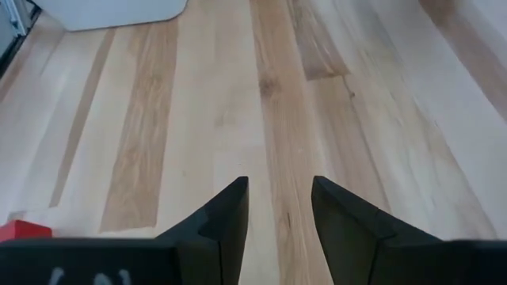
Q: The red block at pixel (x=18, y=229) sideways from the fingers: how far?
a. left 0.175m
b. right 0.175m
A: a
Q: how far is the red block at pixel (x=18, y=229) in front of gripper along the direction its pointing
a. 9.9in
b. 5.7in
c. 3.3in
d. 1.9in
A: d
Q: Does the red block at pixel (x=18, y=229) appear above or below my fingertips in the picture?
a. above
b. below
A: b
